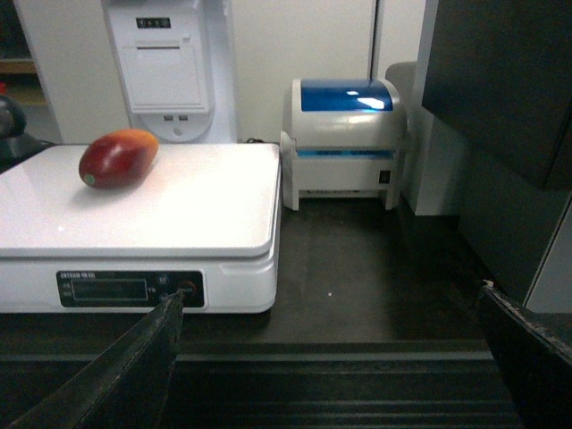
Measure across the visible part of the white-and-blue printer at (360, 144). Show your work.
True size ≈ 18.1 cm
Endpoints: (280, 144), (409, 144)
Apparent size = 409 − 280 = 129 px
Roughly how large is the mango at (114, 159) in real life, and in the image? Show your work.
True size ≈ 7.8 cm
Endpoints: (80, 159), (154, 159)
Apparent size = 154 − 80 = 74 px
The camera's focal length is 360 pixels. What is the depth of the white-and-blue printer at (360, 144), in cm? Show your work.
Depth = focal length × true size / apparent size = 360 × 18.1 / 129 = 50.5 cm
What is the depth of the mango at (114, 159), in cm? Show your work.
Depth = focal length × true size / apparent size = 360 × 7.8 / 74 = 37.9 cm
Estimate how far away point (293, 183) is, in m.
0.531
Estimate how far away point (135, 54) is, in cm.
52.6
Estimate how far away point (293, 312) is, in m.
0.370
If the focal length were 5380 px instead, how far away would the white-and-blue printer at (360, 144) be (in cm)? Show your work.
Depth = focal length × true size / apparent size = 5380 × 18.1 / 129 = 754.9 cm
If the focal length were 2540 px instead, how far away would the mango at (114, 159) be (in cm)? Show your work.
Depth = focal length × true size / apparent size = 2540 × 7.8 / 74 = 267.7 cm
